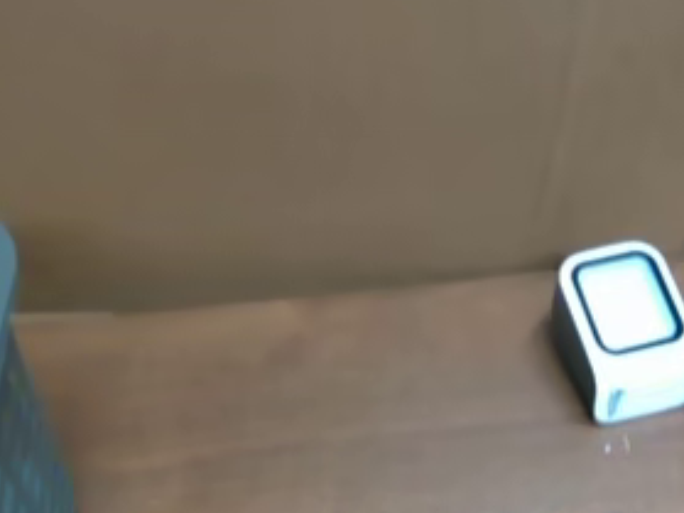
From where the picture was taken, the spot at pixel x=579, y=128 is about 68.6 cm away.
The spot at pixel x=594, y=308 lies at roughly 65.8 cm from the camera.
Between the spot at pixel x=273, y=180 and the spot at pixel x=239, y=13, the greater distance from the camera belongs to the spot at pixel x=273, y=180.
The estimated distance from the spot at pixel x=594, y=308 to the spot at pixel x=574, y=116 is 15.6 cm.
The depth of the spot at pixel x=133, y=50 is 61.1 cm.
